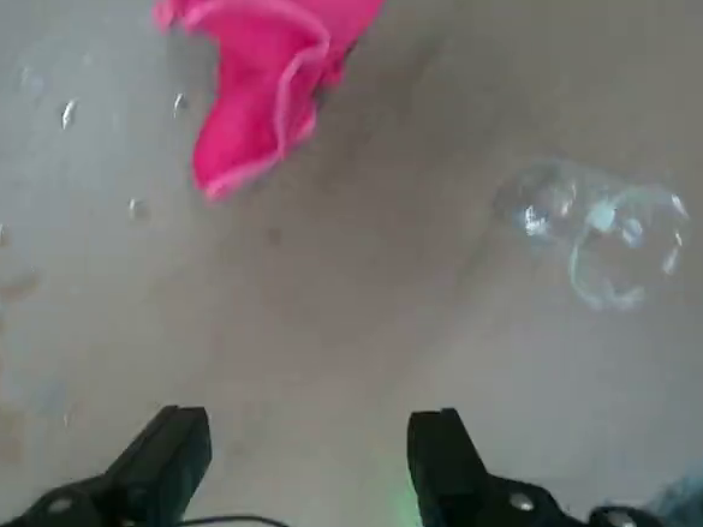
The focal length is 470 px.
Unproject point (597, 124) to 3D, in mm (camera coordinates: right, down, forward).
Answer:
(182, -103, 346)

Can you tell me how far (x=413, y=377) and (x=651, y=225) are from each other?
24.3 cm

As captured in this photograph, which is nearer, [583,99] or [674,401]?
[583,99]

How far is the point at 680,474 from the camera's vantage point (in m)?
0.598

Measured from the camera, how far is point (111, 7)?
25.0 cm

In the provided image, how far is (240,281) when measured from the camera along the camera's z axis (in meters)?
0.339

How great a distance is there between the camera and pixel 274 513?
459 millimetres

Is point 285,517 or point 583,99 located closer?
point 583,99

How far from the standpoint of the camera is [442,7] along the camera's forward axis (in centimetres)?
28.7

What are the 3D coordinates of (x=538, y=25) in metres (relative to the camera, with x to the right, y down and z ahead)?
(0.122, -0.155, 0.305)

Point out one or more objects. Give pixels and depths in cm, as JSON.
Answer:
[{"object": "untouched rag", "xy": [273, 69], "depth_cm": 24.6}]

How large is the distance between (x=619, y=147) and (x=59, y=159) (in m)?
0.391

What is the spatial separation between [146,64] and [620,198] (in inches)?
14.24

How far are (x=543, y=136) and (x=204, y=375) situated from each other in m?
0.316

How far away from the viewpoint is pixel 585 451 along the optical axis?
0.528 m

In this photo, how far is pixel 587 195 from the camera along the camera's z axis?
37.2 centimetres

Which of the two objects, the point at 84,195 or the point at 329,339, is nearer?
the point at 84,195

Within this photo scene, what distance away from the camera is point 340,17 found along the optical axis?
245 millimetres
